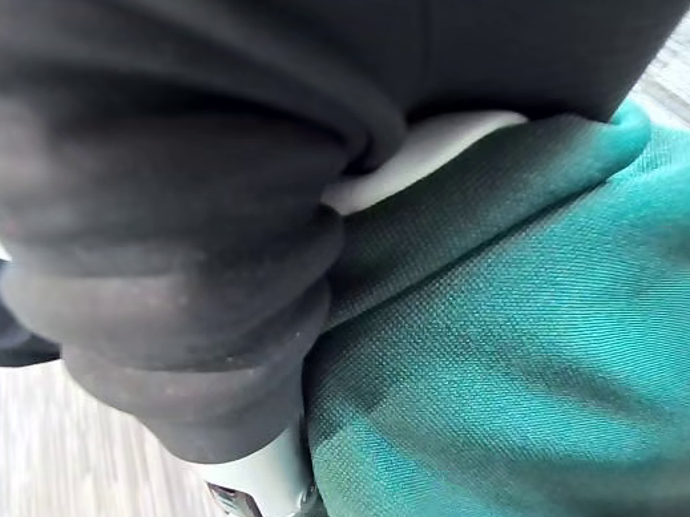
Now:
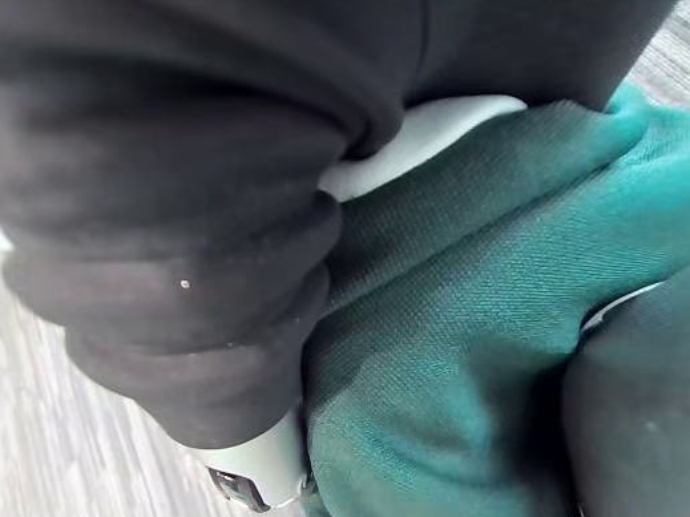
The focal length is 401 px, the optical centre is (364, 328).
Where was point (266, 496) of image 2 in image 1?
on the gripper
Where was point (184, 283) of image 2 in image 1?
moved
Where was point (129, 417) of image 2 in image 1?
[143, 431]
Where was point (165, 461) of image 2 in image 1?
[171, 475]
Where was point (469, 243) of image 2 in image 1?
moved
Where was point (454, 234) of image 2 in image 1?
moved
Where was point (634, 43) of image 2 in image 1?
on the gripper
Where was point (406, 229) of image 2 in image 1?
moved
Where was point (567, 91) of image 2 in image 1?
on the gripper
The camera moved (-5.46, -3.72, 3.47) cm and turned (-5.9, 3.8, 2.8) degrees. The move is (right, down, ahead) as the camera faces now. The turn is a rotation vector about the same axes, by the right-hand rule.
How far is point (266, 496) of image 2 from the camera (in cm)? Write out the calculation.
Match in image 1: it moves with the camera, so can't triangulate
Depth by eye ≈ 8.1 cm
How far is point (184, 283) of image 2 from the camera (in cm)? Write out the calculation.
Match in image 1: it moved, so can't triangulate
Depth by eye ≈ 5.0 cm
